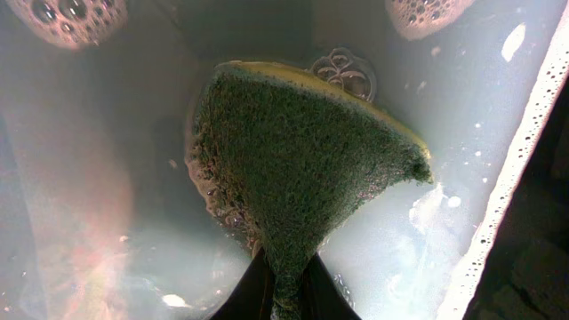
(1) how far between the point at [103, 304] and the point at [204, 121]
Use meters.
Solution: 0.080 meters.
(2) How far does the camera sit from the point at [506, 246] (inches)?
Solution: 4.0 inches.
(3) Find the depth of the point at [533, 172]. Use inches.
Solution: 3.6 inches.
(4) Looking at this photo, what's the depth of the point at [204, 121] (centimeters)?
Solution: 8.1 centimeters.
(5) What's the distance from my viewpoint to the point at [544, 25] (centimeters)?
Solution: 8.1 centimeters.
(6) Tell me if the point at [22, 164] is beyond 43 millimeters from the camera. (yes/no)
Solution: Yes.
